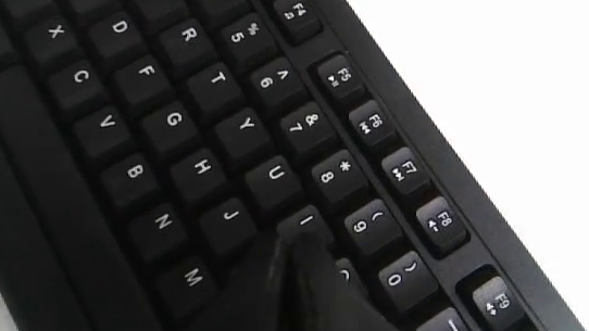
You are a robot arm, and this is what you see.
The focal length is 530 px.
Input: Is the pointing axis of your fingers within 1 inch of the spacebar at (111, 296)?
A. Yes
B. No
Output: B. No
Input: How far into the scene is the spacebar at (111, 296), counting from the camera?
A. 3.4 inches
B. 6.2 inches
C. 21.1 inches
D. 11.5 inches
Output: B. 6.2 inches
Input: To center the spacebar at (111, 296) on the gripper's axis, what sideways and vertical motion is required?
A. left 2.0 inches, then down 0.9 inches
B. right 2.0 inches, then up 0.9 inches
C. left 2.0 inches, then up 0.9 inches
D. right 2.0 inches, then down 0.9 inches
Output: A. left 2.0 inches, then down 0.9 inches
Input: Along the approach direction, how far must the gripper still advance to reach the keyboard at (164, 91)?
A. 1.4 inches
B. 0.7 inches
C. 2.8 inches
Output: C. 2.8 inches
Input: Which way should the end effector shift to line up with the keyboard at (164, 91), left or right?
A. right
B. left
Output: B. left
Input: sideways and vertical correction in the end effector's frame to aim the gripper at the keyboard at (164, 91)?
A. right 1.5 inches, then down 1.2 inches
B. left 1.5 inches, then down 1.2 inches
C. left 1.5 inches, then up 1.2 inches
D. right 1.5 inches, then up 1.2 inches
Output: C. left 1.5 inches, then up 1.2 inches
